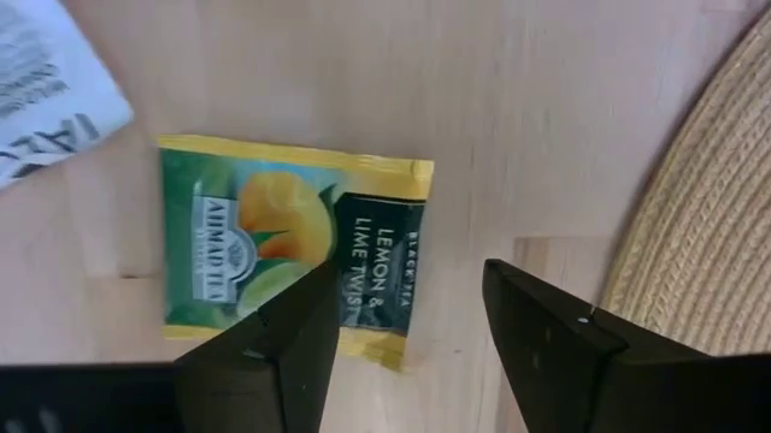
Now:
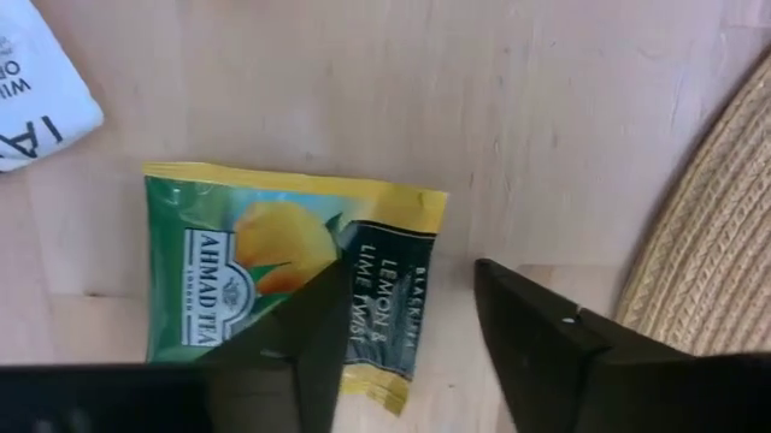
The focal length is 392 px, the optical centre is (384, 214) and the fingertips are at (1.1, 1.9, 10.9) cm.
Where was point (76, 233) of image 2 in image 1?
[109, 217]
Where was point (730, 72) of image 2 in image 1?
[710, 53]
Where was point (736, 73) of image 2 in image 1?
[716, 54]
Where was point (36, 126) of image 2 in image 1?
[73, 124]
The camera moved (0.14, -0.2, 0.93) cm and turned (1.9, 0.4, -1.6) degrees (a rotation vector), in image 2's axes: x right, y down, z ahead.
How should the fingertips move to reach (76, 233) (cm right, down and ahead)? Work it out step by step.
Same point in image 1: (109, 217)
Lens distortion: small
With the camera's turn undone = (109, 217) rotated by (-1.9, -0.4, 1.6) degrees = (105, 222)
Disparity in x = 105 - 76 = 29 px
Pixels from centre = 105 - 384 = -279 px
Depth = (focal length * move right - pixels from centre * move ahead) / disparity = (392 * 0.14 - (-279) * 0.93) / 29 = (54.88 - (-259.47)) / 29 = 314.35 / 29 = 10.8 cm
Right of the camera = (x - centre x) * depth / focal length = (76 - 384) * 10.8 / 392 = -8.5 cm
Down from the camera = (y - centre y) * depth / focal length = (233 - 214) * 10.8 / 392 = 0.5 cm
From the fingertips = (right, down, depth) - fingertips = (-8.5, 0.5, 10.8) - (1.1, 1.9, 10.9) = (-9.6, -1.4, -0.1) cm
Between the fingers? no
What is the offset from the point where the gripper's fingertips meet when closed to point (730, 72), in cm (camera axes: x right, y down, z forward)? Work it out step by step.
Same point in image 1: (710, 53)
Lens distortion: small
With the camera's turn undone = (710, 53) rotated by (-1.9, -0.4, 1.6) degrees = (705, 78)
Disparity in x = 705 - 730 = -25 px
Pixels from centre = 705 - 384 = 321 px
Depth = (focal length * move right - pixels from centre * move ahead) / disparity = (392 * 0.14 - 321 * 0.93) / (-25) = (54.88 - 298.53) / (-25) = -243.65 / (-25) = 9.7 cm
Right of the camera = (x - centre x) * depth / focal length = (730 - 384) * 9.7 / 392 = 8.6 cm
Down from the camera = (y - centre y) * depth / focal length = (72 - 214) * 9.7 / 392 = -3.5 cm
From the fingertips = (right, down, depth) - fingertips = (8.6, -3.5, 9.7) - (1.1, 1.9, 10.9) = (7.5, -5.4, -1.2) cm
Between the fingers? no
